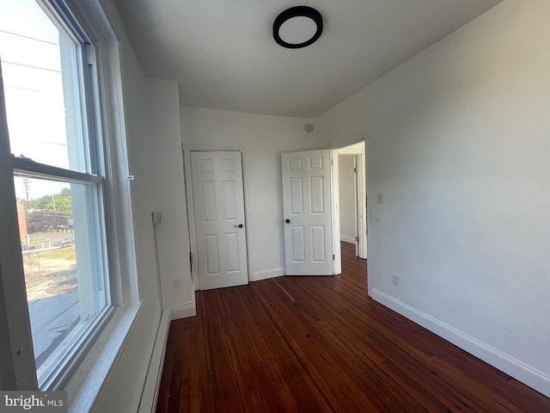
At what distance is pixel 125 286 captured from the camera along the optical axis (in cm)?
134

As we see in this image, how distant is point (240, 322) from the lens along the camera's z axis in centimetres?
243

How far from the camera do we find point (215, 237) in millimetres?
3311

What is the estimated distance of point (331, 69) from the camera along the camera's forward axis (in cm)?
232

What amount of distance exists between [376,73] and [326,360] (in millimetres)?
2756

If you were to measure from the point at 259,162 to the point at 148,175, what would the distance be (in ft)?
5.87

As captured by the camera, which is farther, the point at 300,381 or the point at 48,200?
the point at 300,381

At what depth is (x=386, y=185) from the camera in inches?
100

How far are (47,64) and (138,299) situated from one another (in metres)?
1.24

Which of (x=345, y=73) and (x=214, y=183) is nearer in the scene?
(x=345, y=73)

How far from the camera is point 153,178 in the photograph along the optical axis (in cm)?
229

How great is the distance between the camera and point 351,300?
2.80m

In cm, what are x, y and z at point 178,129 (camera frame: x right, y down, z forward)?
(-101, -80, 241)

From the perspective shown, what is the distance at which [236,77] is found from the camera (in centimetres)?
242

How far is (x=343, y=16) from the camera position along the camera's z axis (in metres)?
1.61

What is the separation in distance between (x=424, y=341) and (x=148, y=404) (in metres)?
2.16

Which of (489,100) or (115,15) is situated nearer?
(115,15)

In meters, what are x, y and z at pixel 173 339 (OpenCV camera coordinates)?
(-0.96, 1.25, 2.17)

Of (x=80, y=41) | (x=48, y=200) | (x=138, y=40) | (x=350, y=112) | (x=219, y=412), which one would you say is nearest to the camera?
(x=48, y=200)

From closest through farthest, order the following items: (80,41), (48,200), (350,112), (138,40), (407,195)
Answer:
1. (48,200)
2. (80,41)
3. (138,40)
4. (407,195)
5. (350,112)

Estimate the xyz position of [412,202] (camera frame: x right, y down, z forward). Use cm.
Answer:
(134, -4, 225)

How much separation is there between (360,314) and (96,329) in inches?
91.9

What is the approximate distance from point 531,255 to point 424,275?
803mm
